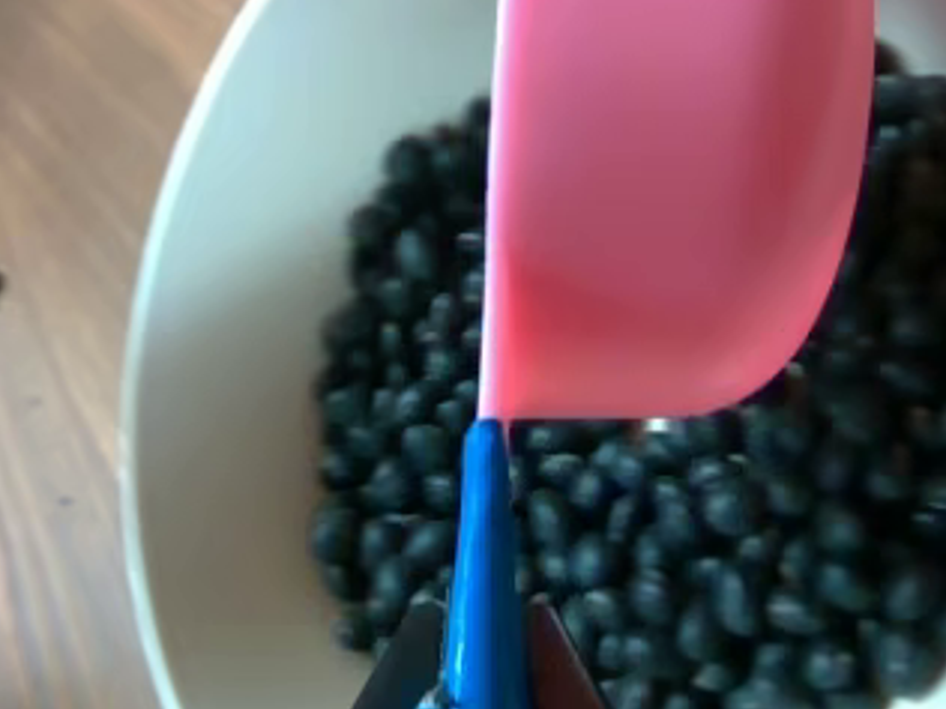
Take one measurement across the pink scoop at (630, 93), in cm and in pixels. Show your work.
True size: about 3.8 cm
Edge pixels: (495, 84), (865, 111)
Apparent size = sqrt((865 - 495)^2 + (111 - 84)^2) = 371 px
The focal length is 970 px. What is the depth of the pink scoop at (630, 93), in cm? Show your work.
Distance = focal length * true size / apparent size = 970 * 3.8 / 371 = 9.9 cm
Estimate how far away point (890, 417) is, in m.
0.14
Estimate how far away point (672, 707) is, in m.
0.15
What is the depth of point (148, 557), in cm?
17.6
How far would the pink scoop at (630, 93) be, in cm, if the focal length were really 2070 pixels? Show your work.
Distance = focal length * true size / apparent size = 2070 * 3.8 / 371 = 21.2 cm
